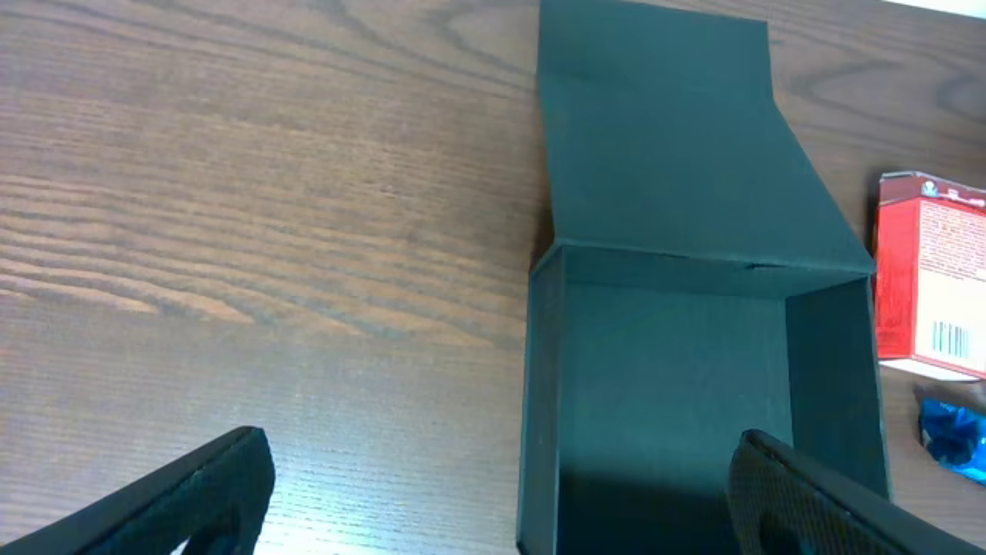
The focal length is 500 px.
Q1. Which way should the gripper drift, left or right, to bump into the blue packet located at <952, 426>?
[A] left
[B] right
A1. B

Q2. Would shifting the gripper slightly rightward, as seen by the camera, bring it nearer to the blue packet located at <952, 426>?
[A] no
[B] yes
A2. B

